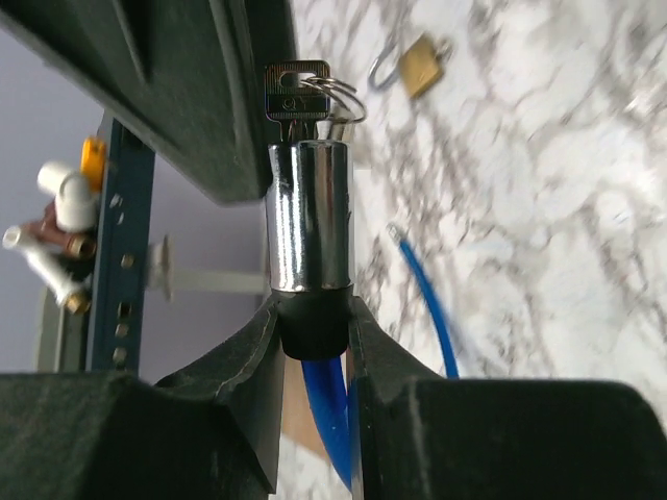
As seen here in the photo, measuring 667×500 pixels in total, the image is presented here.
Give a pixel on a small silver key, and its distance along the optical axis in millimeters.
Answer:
(297, 94), 110 millimeters

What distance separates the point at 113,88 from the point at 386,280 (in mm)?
473

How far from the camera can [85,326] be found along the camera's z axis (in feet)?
1.45

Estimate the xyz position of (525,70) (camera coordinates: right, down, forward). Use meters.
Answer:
(0.194, -0.189, 0.414)

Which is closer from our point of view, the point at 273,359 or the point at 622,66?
the point at 273,359

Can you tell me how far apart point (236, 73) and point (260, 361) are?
0.212 ft

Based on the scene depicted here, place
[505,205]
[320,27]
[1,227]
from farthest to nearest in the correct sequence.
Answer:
[320,27] > [1,227] > [505,205]

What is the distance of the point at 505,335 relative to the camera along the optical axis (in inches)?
16.04

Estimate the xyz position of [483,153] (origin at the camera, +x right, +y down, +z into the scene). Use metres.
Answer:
(0.161, -0.111, 0.445)

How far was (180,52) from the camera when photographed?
9.0cm

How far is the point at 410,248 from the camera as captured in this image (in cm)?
51.7

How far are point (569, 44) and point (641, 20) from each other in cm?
5.5

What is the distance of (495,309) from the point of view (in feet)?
1.38

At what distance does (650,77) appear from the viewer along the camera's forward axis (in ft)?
1.08

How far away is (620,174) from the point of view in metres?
0.34

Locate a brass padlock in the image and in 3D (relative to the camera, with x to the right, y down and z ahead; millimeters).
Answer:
(422, 65), at (108, -238, 508)

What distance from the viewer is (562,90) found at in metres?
0.38

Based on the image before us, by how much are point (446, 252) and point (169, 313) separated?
1.622 ft

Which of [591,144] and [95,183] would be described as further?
[95,183]
